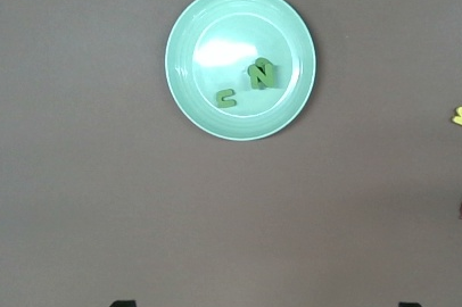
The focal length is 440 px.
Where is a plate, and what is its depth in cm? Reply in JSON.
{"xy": [239, 56], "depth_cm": 59.6}
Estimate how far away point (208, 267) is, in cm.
65.9
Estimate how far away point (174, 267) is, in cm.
66.2
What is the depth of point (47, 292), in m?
0.680
